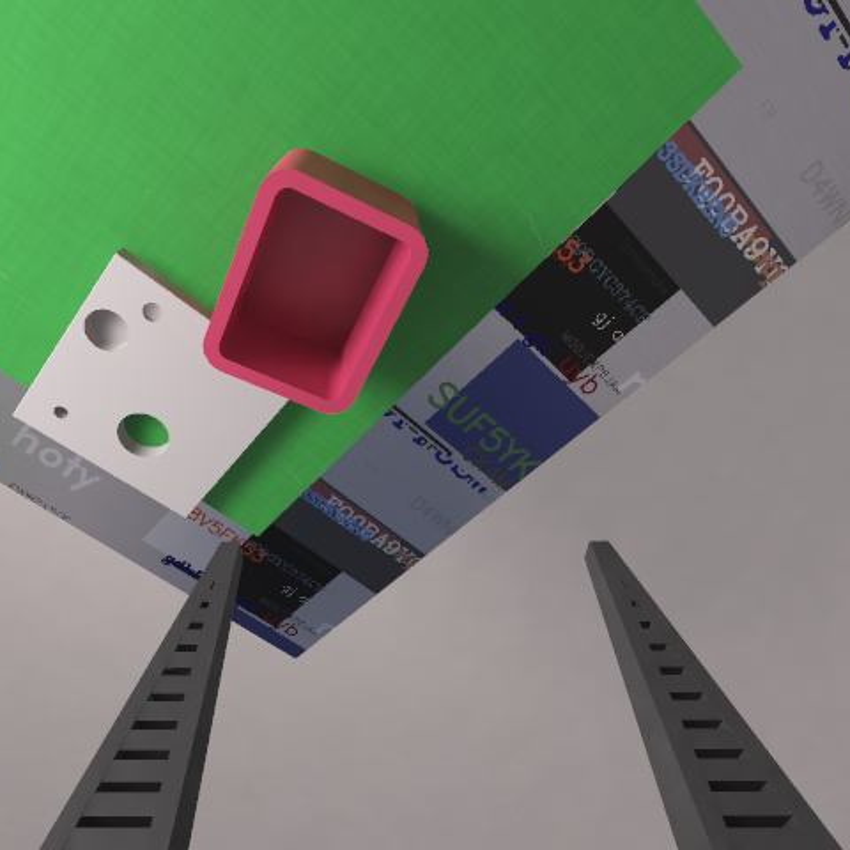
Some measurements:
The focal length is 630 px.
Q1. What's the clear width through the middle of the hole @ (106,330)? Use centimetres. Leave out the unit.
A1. 3

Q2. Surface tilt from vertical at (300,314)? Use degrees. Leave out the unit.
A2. 90

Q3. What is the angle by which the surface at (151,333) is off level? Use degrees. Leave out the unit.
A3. 0

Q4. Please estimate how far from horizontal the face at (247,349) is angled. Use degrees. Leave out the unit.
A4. 90

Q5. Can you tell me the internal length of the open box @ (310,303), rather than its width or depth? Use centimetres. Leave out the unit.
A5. 9

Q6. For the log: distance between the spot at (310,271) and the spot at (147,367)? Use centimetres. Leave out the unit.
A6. 12

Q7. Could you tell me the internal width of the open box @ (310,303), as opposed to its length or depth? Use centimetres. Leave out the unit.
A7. 7

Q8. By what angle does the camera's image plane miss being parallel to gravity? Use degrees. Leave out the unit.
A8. 60

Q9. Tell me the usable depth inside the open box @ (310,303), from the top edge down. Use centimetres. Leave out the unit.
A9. 7

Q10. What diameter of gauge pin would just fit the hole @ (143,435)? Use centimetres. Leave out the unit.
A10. 3

